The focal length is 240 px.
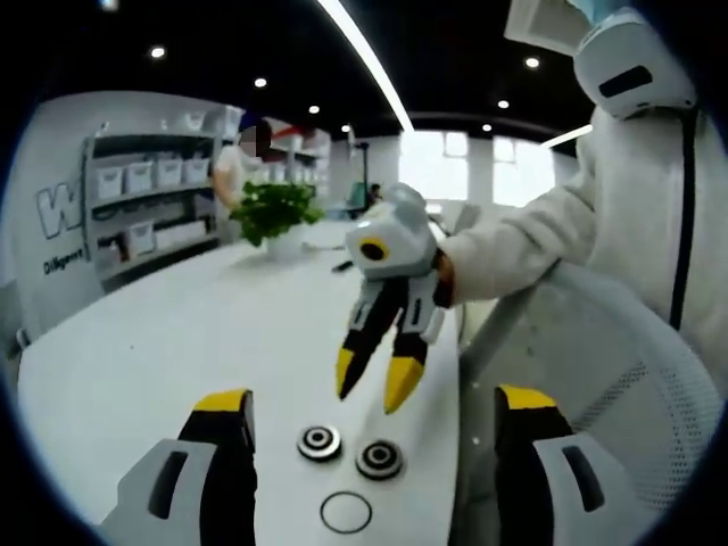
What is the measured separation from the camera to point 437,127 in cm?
417.3

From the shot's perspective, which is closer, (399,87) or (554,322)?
(554,322)

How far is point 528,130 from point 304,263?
207.42 inches

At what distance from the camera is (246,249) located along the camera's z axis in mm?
1097

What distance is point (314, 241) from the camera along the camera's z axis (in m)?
1.15

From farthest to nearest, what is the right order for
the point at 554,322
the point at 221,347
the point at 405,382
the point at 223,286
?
the point at 223,286 > the point at 221,347 > the point at 554,322 > the point at 405,382

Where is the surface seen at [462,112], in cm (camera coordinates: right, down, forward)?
(169.5, -307.9, 344.4)

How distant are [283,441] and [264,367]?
0.445 ft

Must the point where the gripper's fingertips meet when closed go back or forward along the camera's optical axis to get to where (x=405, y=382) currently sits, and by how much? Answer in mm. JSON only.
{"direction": "forward", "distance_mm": 61}

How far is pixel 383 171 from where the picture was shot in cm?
478.8

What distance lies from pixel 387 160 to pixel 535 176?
3195 mm

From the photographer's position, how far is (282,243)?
2.750ft

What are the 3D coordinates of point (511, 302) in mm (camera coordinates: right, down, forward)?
(192, 30, 290)

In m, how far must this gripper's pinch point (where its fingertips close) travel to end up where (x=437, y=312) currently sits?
0.11

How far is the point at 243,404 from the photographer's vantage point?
0.08m

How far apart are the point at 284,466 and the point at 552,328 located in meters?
0.31

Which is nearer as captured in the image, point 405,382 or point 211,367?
point 405,382

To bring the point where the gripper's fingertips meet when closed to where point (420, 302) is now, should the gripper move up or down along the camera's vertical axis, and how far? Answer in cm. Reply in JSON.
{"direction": "up", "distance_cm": 3.9}

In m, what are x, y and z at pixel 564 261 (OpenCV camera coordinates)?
(0.234, -0.022, 0.222)

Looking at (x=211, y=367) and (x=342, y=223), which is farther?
(x=342, y=223)

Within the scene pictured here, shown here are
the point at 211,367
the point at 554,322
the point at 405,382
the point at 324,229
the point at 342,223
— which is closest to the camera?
the point at 405,382

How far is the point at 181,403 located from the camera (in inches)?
8.58

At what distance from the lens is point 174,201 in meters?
1.93

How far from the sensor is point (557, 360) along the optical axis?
176 mm

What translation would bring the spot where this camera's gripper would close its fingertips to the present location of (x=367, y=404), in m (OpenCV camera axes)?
(-0.006, 0.088, 0.143)

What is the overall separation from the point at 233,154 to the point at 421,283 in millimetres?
1587

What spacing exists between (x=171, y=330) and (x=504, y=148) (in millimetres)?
5515
